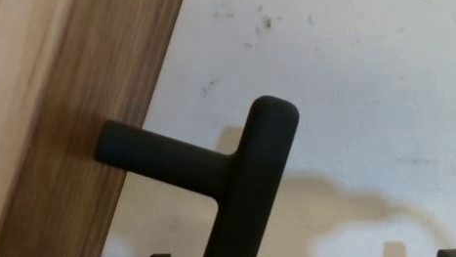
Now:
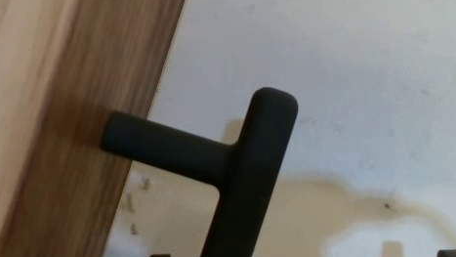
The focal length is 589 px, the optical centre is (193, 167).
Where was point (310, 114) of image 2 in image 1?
[422, 154]
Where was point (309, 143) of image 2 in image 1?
[422, 184]
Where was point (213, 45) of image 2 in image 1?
[316, 81]
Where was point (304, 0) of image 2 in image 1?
[413, 34]
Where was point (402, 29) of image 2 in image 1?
out of view
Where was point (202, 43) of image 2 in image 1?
[305, 79]
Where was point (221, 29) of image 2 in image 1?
[324, 64]
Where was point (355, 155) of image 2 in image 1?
out of view
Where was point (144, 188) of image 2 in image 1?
hidden
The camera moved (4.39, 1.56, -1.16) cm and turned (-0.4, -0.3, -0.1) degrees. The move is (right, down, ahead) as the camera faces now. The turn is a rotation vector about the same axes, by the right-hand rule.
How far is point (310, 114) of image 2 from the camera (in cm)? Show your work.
In image 1: (422, 154)
Lens distortion: small
Without the rotation = (422, 154) rotated by (0.4, 0.3, 0.1) degrees = (426, 150)
Shift in x = 426 - 310 = 116 px
Pixels from centre = 426 - 193 = 233 px
Depth = (focal length * move right - pixels from centre * move ahead) / shift = (589 * 4.39 - 233 * (-1.16)) / 116 = (2585.71 - (-270.28)) / 116 = 2855.99 / 116 = 24.6 cm
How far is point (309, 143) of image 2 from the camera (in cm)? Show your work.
In image 1: (422, 184)
Lens distortion: small
Without the rotation = (422, 184) rotated by (0.4, 0.3, 0.1) degrees = (425, 180)
Shift in x = 425 - 309 = 116 px
Pixels from centre = 425 - 193 = 232 px
Depth = (focal length * move right - pixels from centre * move ahead) / shift = (589 * 4.39 - 232 * (-1.16)) / 116 = (2585.71 - (-269.12)) / 116 = 2854.83 / 116 = 24.6 cm
